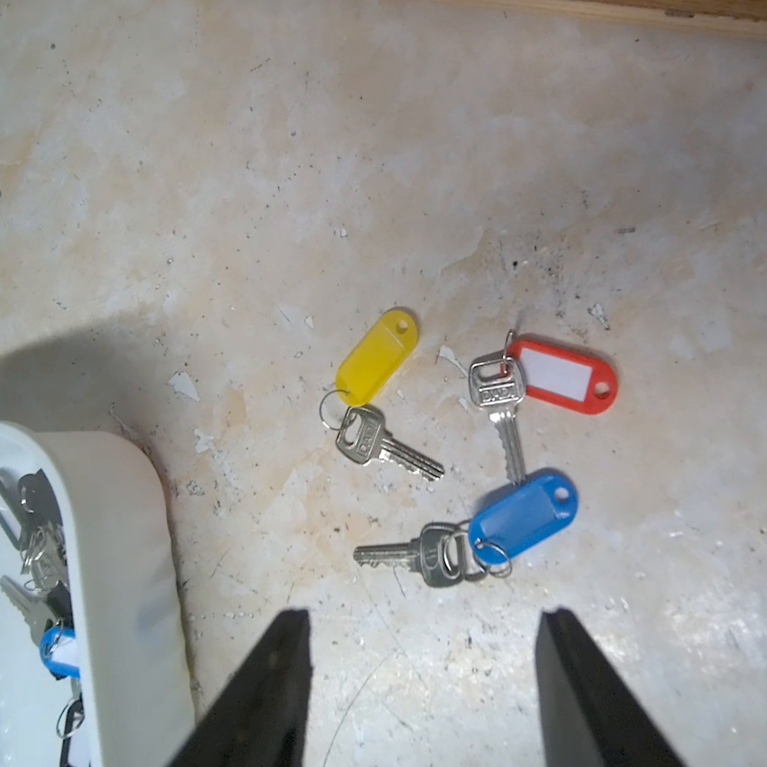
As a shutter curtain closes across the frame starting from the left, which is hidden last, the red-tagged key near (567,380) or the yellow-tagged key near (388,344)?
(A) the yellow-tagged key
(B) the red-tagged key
B
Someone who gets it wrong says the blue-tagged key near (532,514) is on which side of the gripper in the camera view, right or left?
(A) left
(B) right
A
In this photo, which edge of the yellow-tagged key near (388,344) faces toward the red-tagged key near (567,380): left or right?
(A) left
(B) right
B
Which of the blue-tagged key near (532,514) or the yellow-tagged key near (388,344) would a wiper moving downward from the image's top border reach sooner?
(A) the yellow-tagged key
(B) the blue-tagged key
A
